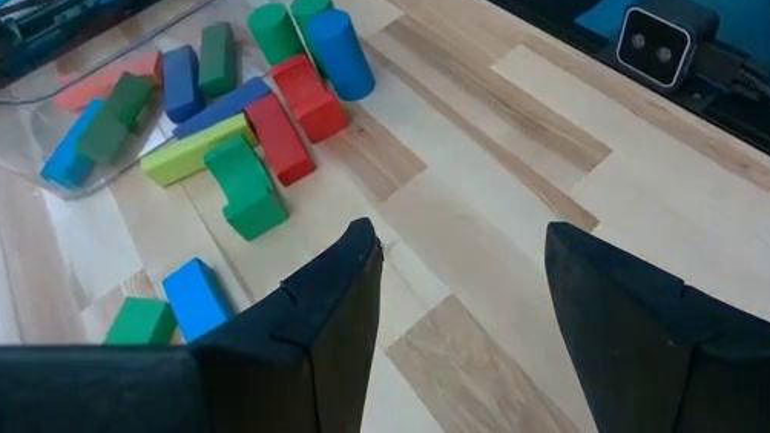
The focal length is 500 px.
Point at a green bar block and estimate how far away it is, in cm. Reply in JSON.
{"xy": [144, 323], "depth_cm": 27.2}
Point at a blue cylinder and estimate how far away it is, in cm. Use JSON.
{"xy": [332, 39], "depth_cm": 32.4}
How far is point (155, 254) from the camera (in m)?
0.316
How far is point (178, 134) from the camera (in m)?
0.359
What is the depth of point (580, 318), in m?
0.088
